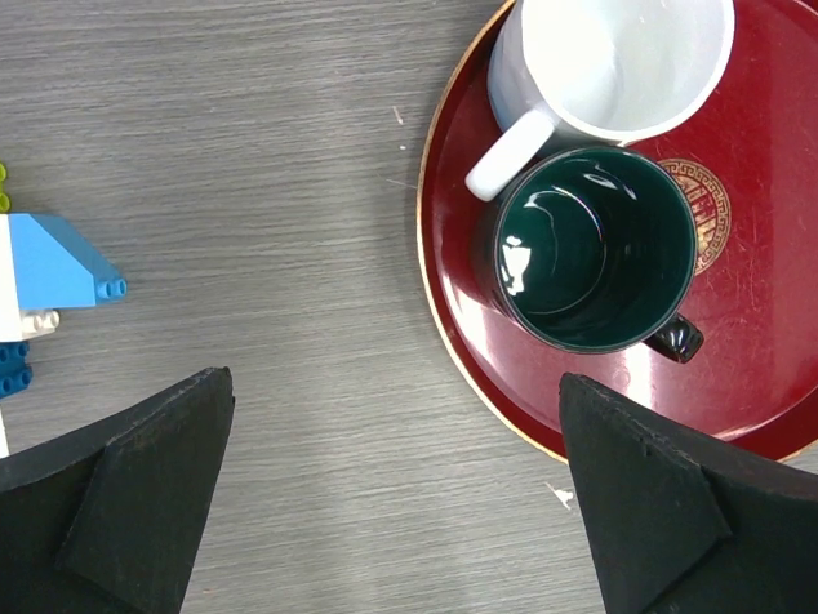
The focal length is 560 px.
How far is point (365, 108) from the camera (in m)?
0.307
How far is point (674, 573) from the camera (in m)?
0.086
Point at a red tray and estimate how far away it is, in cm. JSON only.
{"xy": [808, 160], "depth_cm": 32.3}
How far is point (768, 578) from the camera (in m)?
0.064
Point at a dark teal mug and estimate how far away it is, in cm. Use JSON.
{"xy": [583, 257], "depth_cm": 31.2}
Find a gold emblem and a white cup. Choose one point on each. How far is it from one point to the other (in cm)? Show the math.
Gold emblem: at (702, 186), depth ≈ 32.1 cm
White cup: at (607, 67), depth ≈ 30.2 cm
Difference across the image ≈ 8.7 cm
Depth difference = 32.1 - 30.2 = 1.9 cm
Distance = √(difference across the image² + depth difference²) = √(8.7² + 1.9²) = 8.9 cm
